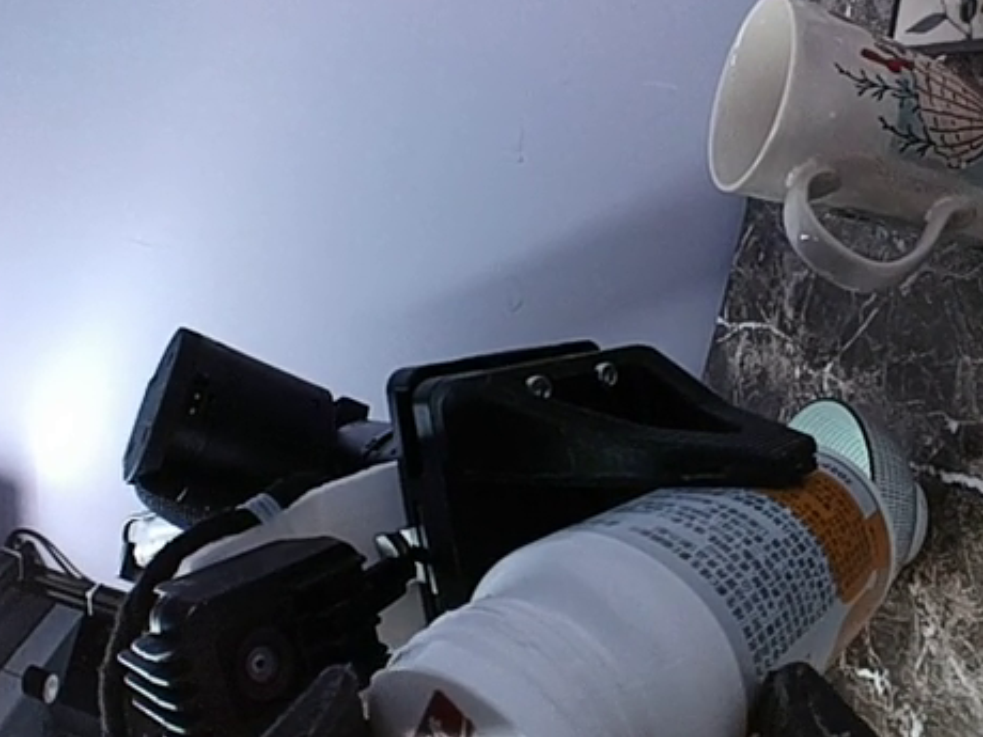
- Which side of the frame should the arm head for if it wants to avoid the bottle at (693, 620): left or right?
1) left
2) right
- 1)
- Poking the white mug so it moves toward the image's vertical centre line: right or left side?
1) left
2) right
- 2)
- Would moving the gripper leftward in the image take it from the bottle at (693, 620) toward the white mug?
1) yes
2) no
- 2)
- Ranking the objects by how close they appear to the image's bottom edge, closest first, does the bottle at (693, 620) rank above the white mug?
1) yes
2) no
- 1)
